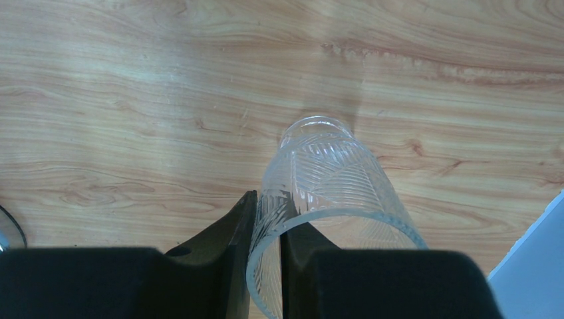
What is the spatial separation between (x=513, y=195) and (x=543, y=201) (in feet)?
0.100

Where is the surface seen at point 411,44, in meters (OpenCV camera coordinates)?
(0.080, -0.068, 0.172)

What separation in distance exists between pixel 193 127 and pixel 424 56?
0.159 metres

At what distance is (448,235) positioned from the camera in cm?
27.0

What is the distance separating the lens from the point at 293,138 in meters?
0.196

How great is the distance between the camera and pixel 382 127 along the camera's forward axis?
0.204 metres

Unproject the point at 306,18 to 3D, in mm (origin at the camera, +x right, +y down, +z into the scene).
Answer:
(16, -80, 164)

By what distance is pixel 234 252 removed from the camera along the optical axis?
7.3cm

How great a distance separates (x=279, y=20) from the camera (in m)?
0.164

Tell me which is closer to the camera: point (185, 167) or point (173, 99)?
point (173, 99)

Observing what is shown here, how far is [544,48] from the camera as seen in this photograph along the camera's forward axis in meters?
0.174

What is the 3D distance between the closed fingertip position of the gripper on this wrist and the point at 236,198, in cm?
9.9

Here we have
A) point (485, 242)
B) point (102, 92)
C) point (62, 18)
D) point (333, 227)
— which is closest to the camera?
point (62, 18)

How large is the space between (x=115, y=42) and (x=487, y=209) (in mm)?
317

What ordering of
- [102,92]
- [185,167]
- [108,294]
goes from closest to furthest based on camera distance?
1. [108,294]
2. [102,92]
3. [185,167]

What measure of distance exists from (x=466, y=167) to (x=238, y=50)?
195mm

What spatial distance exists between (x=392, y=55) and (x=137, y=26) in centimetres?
15.3

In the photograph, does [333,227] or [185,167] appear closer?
[185,167]

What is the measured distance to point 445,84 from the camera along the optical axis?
0.186m

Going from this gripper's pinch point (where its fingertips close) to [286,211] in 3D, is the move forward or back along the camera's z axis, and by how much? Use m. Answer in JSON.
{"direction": "back", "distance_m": 0.041}

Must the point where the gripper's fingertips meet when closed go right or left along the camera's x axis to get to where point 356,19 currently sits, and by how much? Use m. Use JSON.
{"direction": "right", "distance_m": 0.050}

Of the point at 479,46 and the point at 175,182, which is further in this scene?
the point at 175,182

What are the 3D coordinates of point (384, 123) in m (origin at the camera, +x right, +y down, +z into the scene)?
(0.075, -0.024, 0.202)

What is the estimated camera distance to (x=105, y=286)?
31 millimetres

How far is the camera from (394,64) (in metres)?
0.179

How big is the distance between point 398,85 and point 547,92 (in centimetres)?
10.1

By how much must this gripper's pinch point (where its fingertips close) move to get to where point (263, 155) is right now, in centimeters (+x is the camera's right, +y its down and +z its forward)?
(-0.6, -2.1, 6.8)
